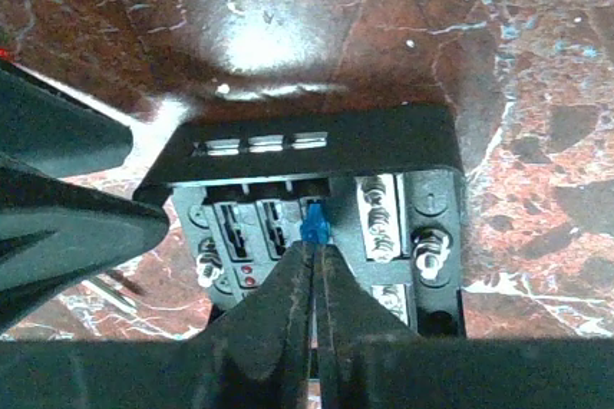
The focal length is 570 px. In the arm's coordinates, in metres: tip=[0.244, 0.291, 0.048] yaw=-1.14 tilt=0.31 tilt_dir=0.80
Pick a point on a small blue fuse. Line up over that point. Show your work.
Small blue fuse: at (314, 224)
Where the gripper would land: (301, 229)
Offset right in the image ≈ 0.004 m
Offset up in the image ≈ 0.005 m
Image right, in the arm's axes = (cos(yaw), sin(yaw)) = (cos(-1.14), sin(-1.14)) = (0.418, -0.909)
Image up, in the arm's axes = (-sin(yaw), cos(yaw)) = (0.909, 0.418)
Move = offset right × image right + offset up × image up = 0.004 × (0.418, -0.909) + 0.005 × (0.909, 0.418) = (0.006, -0.002) m
Goal = tip + move = (0.244, 0.291) + (0.006, -0.002) = (0.250, 0.289) m
Length of the move = √(0.006² + (-0.002)²) = 0.006 m
Lined up already (within 0.02 m)? 0.006 < 0.02, so yes
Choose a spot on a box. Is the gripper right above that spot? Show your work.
Box: at (329, 164)
Where the gripper would land: (301, 229)
Offset right in the image ≈ 0.007 m
Offset up in the image ≈ 0.023 m
Image right, in the arm's axes = (cos(yaw), sin(yaw)) = (cos(-1.14), sin(-1.14)) = (0.418, -0.909)
Image up, in the arm's axes = (-sin(yaw), cos(yaw)) = (0.909, 0.418)
Move = offset right × image right + offset up × image up = 0.007 × (0.418, -0.909) + 0.023 × (0.909, 0.418) = (0.024, 0.003) m
Goal = tip + move = (0.244, 0.291) + (0.024, 0.003) = (0.268, 0.294) m
Length of the move = √(0.024² + 0.003²) = 0.024 m
Lined up (within 0.02 m)? 0.024 ≥ 0.02, so no
